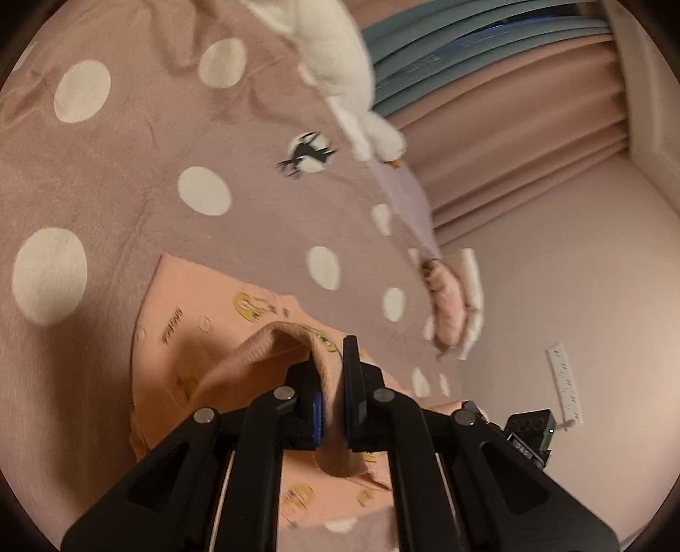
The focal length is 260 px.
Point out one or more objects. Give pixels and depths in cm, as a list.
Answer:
- white plush goose [340,68]: 37.7 cm
- dotted mauve bedspread [128,178]: 16.4 cm
- small peach garment [200,323]: 19.2 cm

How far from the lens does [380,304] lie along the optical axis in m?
0.486

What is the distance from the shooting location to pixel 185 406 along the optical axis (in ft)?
0.469

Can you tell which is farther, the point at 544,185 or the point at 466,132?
the point at 544,185

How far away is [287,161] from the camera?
1.120 feet

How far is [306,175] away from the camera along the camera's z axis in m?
0.361

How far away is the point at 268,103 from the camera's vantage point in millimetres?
292

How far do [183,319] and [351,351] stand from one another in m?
0.149

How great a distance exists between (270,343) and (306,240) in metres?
0.263

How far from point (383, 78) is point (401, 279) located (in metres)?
0.859

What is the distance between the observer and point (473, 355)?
1139mm

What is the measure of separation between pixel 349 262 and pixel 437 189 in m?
1.093

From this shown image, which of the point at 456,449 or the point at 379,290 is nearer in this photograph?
the point at 456,449

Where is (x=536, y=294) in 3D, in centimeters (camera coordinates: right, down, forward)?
(99.5, 8.2, 105.9)

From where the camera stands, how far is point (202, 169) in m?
0.245

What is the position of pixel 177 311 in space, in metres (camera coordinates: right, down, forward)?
(-0.131, 0.026, 0.177)

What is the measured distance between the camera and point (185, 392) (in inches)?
5.88

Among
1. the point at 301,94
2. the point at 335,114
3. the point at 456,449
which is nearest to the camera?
the point at 456,449
